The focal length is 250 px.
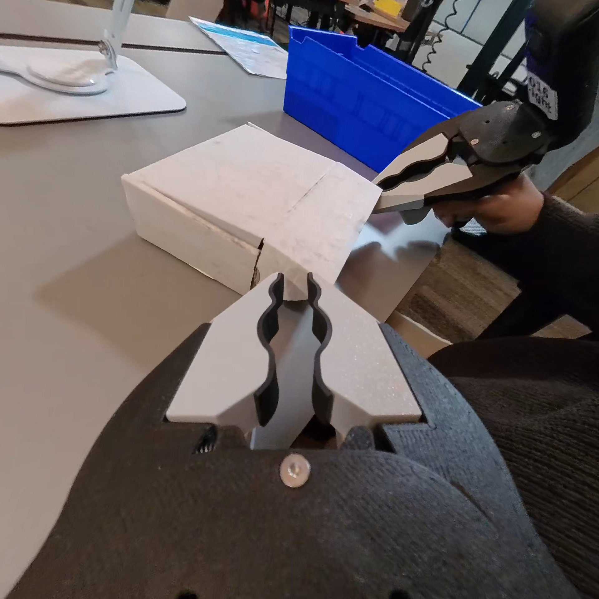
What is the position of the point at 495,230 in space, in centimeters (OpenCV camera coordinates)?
(22.3, -7.8, 28.5)

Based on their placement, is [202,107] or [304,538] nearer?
[304,538]

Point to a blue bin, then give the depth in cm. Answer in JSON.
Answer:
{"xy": [363, 97], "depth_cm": 35.4}

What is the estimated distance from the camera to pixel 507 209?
10.21 inches

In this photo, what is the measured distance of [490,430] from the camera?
171mm

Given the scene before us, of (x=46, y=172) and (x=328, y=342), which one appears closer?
(x=328, y=342)

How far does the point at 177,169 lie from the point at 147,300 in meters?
0.096

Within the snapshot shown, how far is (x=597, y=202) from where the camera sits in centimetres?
246.3

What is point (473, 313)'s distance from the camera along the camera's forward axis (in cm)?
144.0

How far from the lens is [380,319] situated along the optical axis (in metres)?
0.230

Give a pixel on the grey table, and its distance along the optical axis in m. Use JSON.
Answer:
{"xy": [81, 308], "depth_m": 0.162}

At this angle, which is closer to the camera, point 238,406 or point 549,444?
point 238,406

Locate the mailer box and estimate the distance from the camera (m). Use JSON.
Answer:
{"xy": [226, 207], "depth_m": 0.167}

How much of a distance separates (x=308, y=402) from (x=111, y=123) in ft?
1.194

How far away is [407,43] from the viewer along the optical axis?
284.2cm

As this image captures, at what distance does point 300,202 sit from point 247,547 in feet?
0.618

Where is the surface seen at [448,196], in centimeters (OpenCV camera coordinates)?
(13.4, -9.2, 22.6)

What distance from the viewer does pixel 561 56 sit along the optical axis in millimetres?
155

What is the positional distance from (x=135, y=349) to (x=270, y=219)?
120 mm

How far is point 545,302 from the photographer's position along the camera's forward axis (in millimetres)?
340
